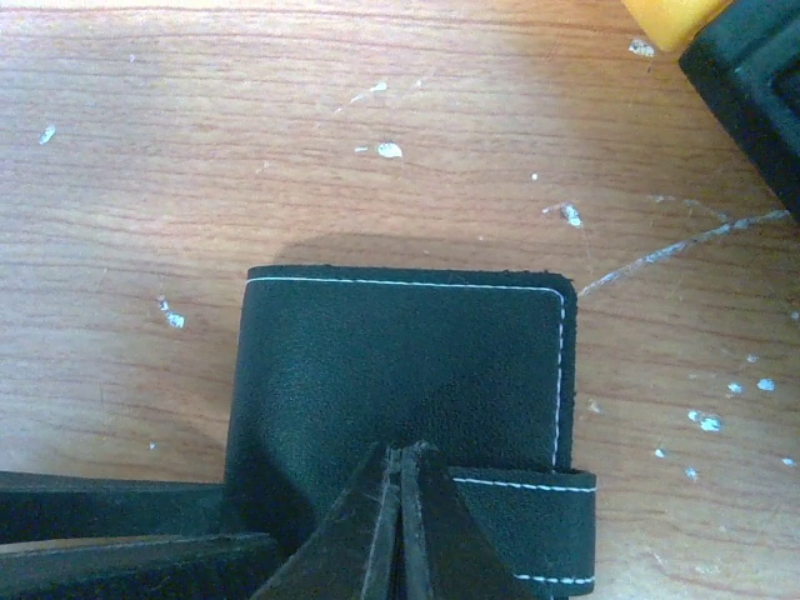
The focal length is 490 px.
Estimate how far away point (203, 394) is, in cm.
12.7
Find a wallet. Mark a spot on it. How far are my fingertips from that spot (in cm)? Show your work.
Where the fingertips would meet: at (407, 464), depth ≈ 9.6 cm
Wallet: at (359, 356), depth ≈ 10.5 cm
Forward = object depth − fingertip depth = 10.5 − 9.6 = 0.9 cm
Right of the fingertips ≈ -1.0 cm
Down from the fingertips ≈ -2.0 cm
Distance = √(forward² + right² + down²) = √(0.9² + (-1.0)² + (-2.0)²) = 2.4 cm
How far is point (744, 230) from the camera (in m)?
0.113
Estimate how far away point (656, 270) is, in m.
0.115
